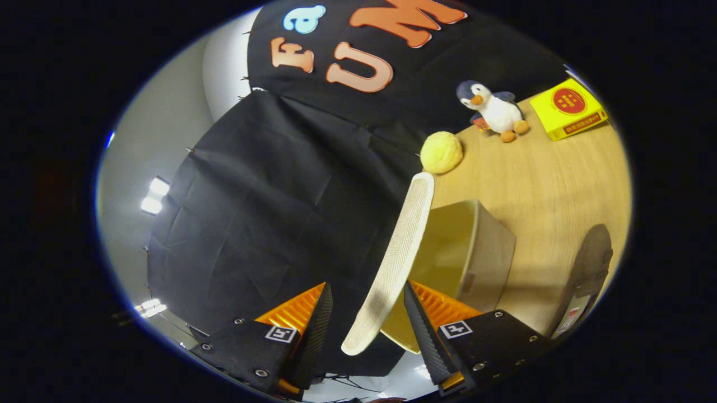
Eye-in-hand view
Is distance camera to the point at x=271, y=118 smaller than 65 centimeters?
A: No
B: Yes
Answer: A
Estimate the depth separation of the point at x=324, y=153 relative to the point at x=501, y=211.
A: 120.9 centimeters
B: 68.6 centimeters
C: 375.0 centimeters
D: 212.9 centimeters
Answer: B
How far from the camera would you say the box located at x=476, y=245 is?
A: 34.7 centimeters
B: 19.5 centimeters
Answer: B
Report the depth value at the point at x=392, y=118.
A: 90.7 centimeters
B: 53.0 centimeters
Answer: A
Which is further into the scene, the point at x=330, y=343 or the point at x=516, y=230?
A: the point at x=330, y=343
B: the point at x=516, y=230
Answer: A
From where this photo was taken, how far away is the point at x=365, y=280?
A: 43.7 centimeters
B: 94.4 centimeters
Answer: B
